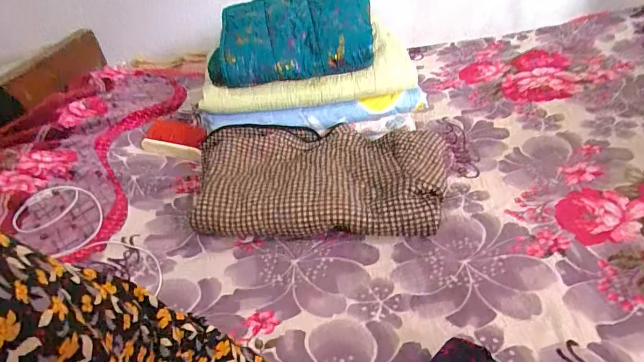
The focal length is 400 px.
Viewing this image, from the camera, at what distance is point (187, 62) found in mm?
1405

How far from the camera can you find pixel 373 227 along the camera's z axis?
26.45 inches

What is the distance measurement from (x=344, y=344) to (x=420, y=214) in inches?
9.42

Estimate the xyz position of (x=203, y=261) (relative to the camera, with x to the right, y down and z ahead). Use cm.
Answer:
(-21.3, 14.5, 71.7)

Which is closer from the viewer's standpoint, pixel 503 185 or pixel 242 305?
pixel 242 305

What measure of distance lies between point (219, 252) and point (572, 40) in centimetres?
118.6

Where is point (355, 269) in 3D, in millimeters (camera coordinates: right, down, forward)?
(56, 147, 665)

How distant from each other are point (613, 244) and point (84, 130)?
1143 millimetres

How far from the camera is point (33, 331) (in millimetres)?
180

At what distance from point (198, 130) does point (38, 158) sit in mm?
358

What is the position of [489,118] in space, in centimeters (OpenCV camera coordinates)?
(40.0, -15.0, 95.1)

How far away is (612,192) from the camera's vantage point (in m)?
0.710

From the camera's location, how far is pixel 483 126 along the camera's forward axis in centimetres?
93.4

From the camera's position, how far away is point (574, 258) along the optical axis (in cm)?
60.7

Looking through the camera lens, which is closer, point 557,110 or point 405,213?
point 405,213

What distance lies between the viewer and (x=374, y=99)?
89.2cm

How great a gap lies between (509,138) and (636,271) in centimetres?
38.6

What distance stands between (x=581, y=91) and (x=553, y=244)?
0.536 meters

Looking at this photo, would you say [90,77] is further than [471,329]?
Yes

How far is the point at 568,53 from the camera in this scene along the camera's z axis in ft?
3.748

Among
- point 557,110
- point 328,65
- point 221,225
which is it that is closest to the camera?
point 221,225

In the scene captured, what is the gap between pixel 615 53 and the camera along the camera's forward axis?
3.594 ft

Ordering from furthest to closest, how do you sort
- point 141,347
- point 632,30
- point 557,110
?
point 632,30 > point 557,110 > point 141,347
